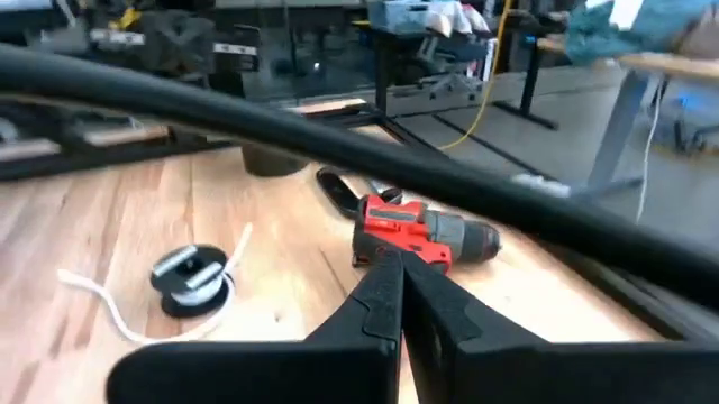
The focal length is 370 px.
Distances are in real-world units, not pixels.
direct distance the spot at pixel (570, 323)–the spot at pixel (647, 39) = 152 centimeters
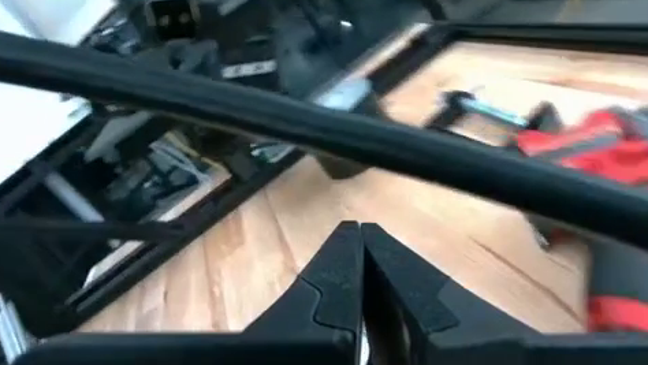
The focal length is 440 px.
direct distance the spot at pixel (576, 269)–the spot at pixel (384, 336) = 24 centimeters
